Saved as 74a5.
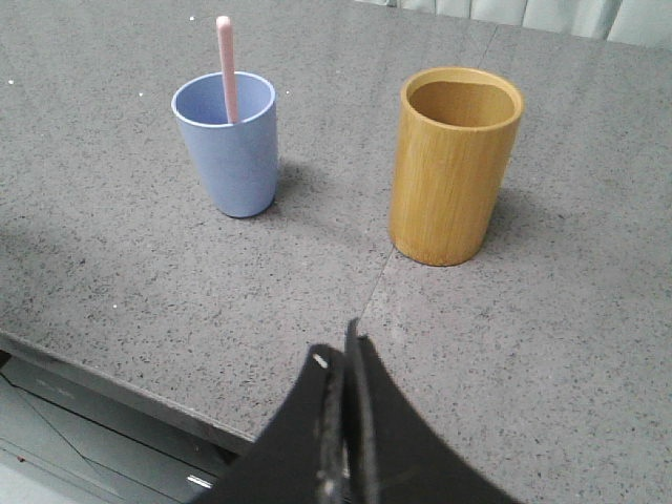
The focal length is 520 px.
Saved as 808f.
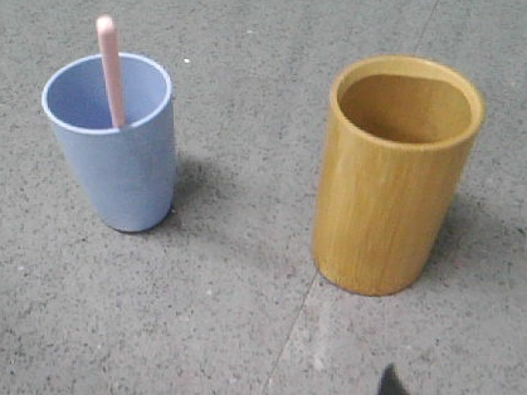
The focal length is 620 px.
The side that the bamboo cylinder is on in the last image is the right.
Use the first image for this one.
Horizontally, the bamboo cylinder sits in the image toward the right.
